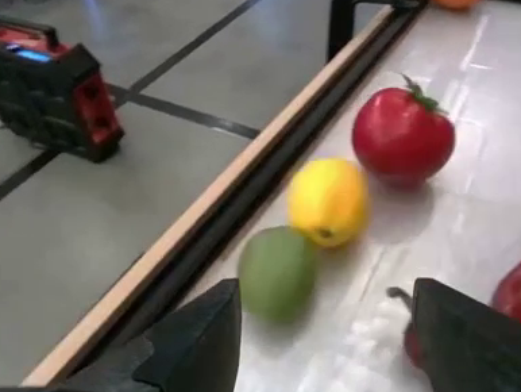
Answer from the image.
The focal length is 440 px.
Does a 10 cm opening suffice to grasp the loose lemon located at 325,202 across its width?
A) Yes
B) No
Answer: A
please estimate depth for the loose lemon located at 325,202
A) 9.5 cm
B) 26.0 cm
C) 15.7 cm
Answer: B
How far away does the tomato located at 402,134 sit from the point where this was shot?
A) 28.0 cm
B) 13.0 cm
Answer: A
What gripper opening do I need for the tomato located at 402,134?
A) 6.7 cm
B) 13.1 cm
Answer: A
